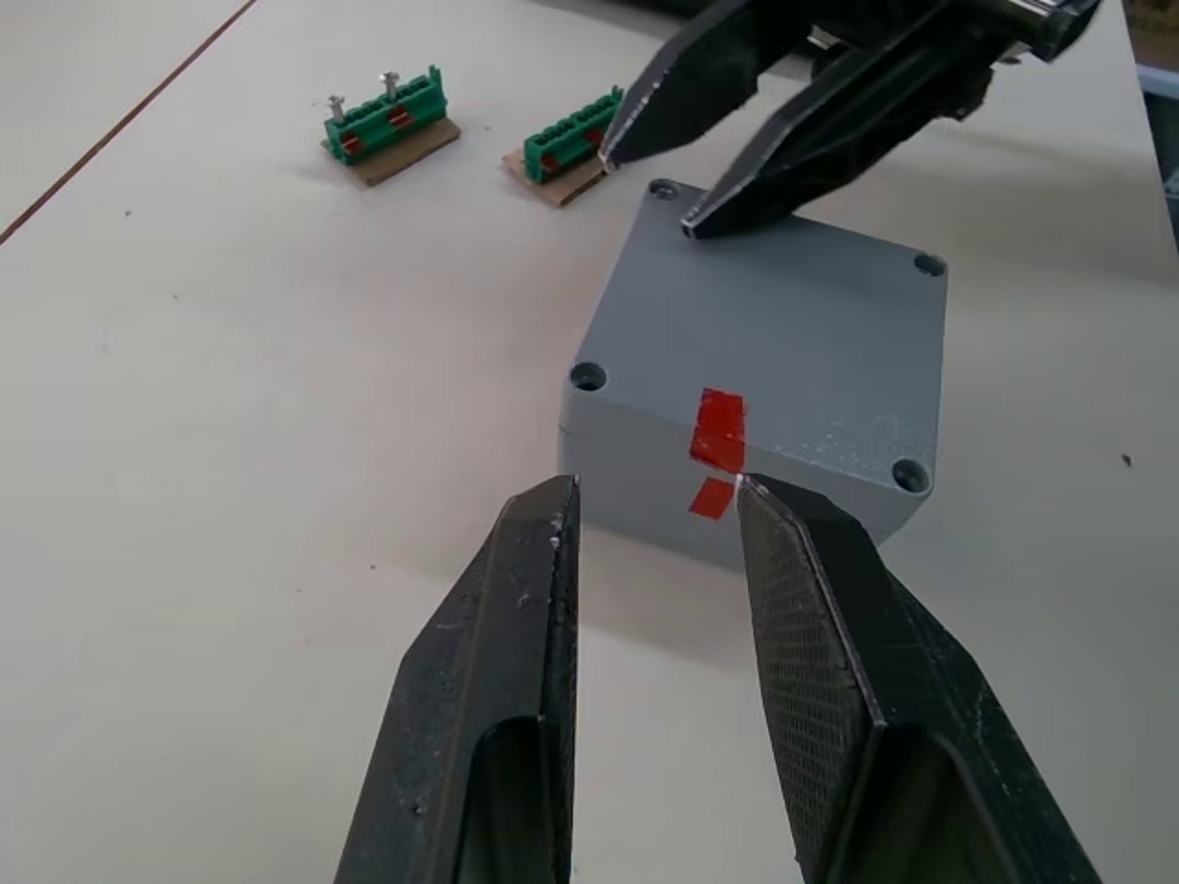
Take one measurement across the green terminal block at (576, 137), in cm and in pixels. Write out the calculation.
Real size ~ 1.6 cm
Opposite edges: (565, 118), (589, 158)
Size in the image = sqrt((589 - 565)**2 + (158 - 118)**2) = 47 px
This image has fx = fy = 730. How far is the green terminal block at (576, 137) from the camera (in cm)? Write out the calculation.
Distance = focal length * real size / size in the image = 730 * 1.6 / 47 = 24.9 cm
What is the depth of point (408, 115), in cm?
25.6
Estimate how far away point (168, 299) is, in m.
0.220
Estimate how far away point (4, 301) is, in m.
0.215
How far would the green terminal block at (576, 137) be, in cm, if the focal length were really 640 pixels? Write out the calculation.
Distance = focal length * real size / size in the image = 640 * 1.6 / 47 = 21.8 cm
